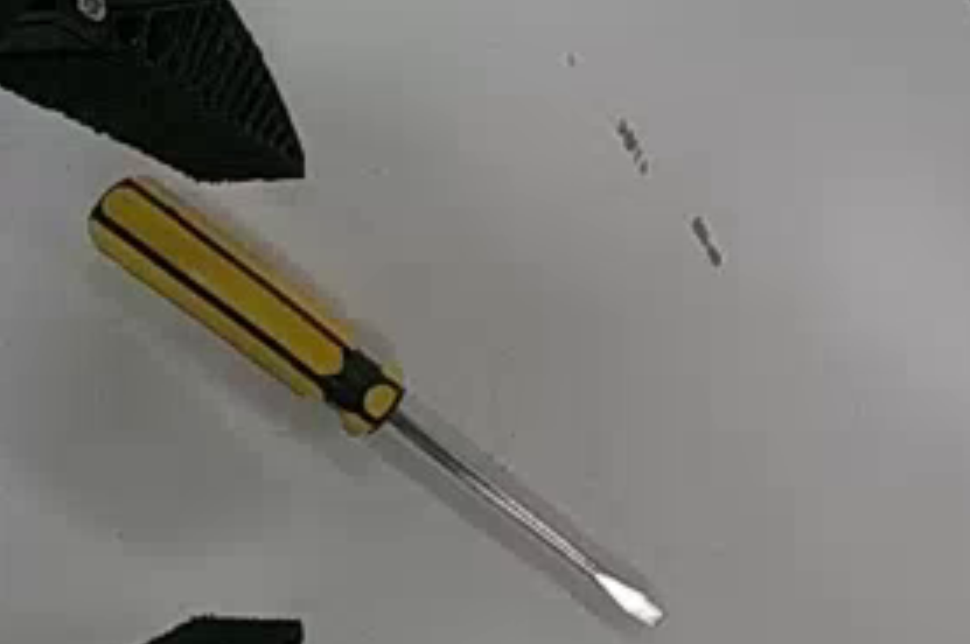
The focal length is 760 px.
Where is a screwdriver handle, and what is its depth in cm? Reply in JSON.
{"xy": [155, 236], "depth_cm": 16.4}
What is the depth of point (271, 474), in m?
0.194
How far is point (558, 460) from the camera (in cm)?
22.2
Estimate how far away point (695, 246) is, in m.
0.234
